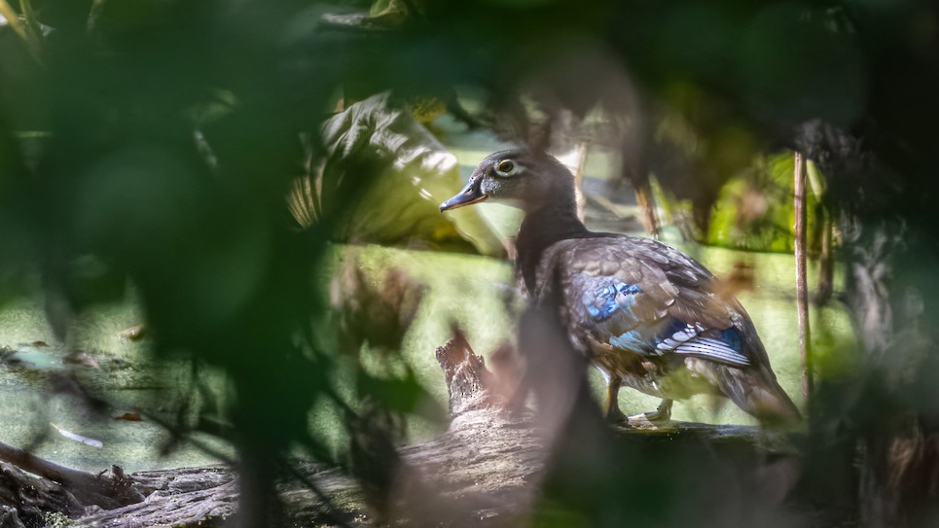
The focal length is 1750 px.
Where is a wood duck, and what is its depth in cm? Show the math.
Position in the image: (629, 299)
Opposite edges: (474, 172), (789, 421)
Span in pixels = sqrt((789 - 474)^2 + (421 - 172)^2) = 402 px
True span: about 40.3 cm
Depth = focal length * true span / span in pixels = 1750 * 40.3 / 402 = 175.4 cm
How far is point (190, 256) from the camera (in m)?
0.920
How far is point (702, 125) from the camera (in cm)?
104.9
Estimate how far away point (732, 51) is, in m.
0.983
